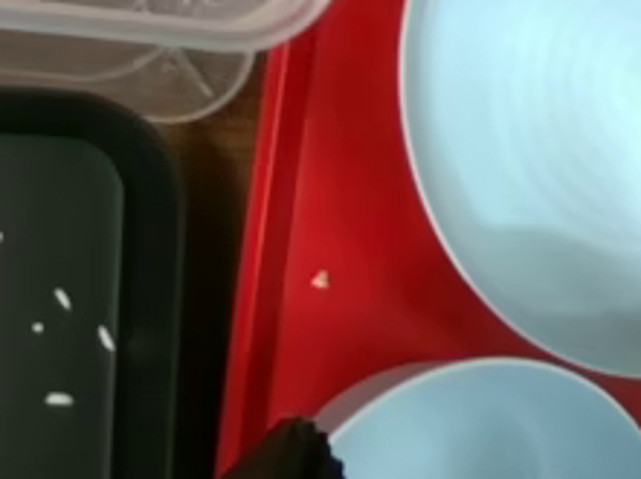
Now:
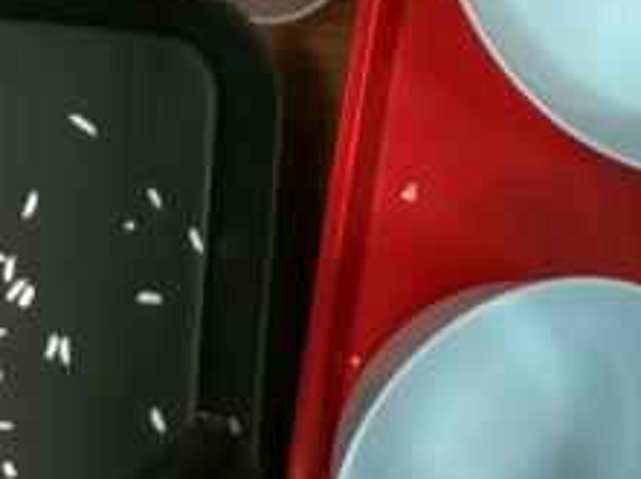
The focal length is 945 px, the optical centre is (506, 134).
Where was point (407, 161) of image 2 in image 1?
[316, 250]
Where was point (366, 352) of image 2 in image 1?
hidden
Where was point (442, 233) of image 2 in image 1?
[355, 317]
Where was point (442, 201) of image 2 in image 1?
[353, 286]
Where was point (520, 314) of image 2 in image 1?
[434, 396]
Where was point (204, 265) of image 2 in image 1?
[115, 363]
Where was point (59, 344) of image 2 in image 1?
out of view
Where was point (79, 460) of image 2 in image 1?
out of view
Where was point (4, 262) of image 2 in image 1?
out of view
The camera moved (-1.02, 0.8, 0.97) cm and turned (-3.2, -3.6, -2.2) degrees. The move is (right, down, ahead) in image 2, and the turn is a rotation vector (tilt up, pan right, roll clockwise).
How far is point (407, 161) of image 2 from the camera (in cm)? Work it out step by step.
Same point in image 1: (316, 250)
Lens distortion: small
Corrected for the turn = (316, 250) rotated by (3.2, 3.6, 2.2) degrees = (375, 190)
Disparity in x = 375 - 407 = -32 px
Pixels from centre = 375 - 506 = -131 px
Depth = (focal length * move right - pixels from centre * move ahead) / disparity = (945 * (-1.02) - (-131) * 0.97) / (-32) = (-963.9 - (-127.07)) / (-32) = -836.83 / (-32) = 26.2 cm
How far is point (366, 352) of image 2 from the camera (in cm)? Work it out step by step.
Same point in image 1: hidden, so can't triangulate
Estimated depth ~ 25.9 cm
